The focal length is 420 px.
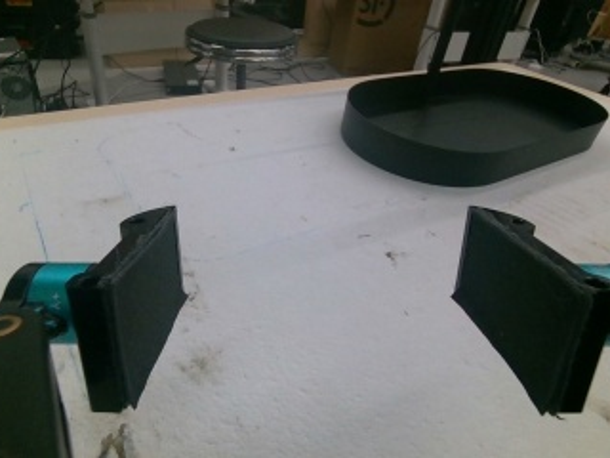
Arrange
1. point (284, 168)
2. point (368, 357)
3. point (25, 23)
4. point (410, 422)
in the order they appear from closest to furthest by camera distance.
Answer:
point (410, 422) → point (368, 357) → point (284, 168) → point (25, 23)

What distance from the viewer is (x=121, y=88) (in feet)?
6.460

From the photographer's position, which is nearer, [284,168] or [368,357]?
[368,357]

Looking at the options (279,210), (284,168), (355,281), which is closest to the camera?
(355,281)

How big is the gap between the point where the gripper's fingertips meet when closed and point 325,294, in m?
0.108

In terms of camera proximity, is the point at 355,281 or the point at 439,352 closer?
the point at 439,352

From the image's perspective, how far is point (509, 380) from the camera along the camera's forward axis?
19.0 cm

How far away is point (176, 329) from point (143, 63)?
91.64 inches

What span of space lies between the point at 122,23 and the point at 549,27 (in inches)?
110.09

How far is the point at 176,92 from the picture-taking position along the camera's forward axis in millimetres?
1995

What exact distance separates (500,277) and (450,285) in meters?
0.155

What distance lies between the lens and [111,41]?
6.660 feet

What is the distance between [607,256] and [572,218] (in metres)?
0.047

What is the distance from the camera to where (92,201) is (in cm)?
25.9

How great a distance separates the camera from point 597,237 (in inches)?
12.00

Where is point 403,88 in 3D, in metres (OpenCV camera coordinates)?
(0.104, -0.149, 0.445)

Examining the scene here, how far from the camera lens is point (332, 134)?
0.390 meters

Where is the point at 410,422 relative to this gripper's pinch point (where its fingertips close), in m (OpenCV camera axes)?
(0.038, 0.070, 0.054)

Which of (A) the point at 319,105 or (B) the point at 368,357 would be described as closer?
(B) the point at 368,357

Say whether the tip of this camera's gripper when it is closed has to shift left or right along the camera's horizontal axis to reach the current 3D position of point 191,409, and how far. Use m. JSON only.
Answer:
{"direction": "left", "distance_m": 0.048}

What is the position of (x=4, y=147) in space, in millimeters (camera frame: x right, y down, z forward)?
(-226, -61, 298)

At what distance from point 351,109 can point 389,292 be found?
0.605 ft

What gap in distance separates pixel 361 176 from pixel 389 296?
131 millimetres

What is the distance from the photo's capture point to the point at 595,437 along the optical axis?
0.174 m

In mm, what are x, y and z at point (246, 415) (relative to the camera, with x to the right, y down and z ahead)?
(-23, 73, 160)

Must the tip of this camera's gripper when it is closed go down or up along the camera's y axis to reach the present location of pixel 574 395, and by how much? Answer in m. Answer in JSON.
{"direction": "down", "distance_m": 0.022}

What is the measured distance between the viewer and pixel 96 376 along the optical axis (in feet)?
0.248
